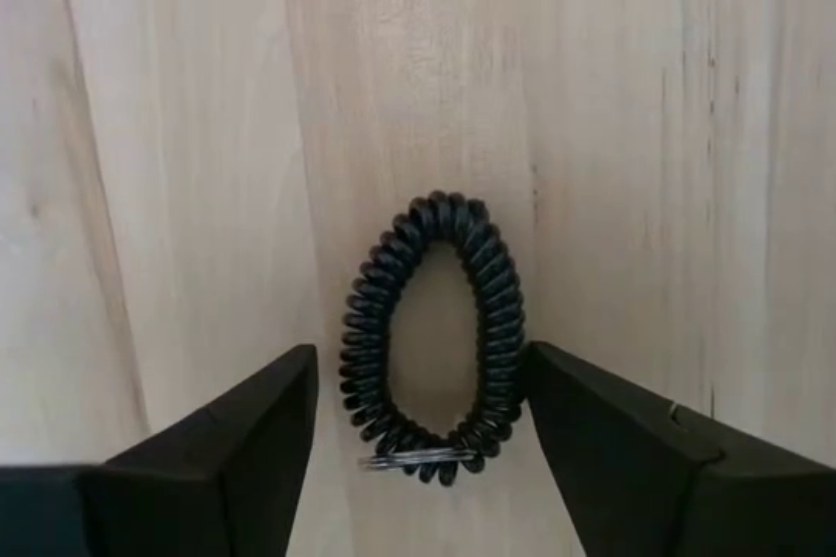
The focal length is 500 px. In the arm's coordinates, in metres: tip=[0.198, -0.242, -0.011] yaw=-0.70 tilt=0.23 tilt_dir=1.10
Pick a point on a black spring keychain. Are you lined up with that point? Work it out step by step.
Black spring keychain: pixel (448, 217)
Spot straight below the gripper: (428, 370)
Error right in the image ≈ 0.004 m
Error up in the image ≈ 0.033 m
Image right, in the arm's axes = (cos(yaw), sin(yaw)) = (cos(-0.70), sin(-0.70)) = (0.765, -0.644)
Image up, in the arm's axes = (-sin(yaw), cos(yaw)) = (0.644, 0.765)
Move = error right * image right + error up * image up = 0.004 * (0.765, -0.644) + 0.033 * (0.644, 0.765) = (0.024, 0.023) m
Goal = tip + move = (0.198, -0.242) + (0.024, 0.023) = (0.222, -0.219) m
Length of the move = sqrt(0.024^2 + 0.023^2) = 0.033 m
Lined up (within 0.02 m)? 0.033 >= 0.02, so no
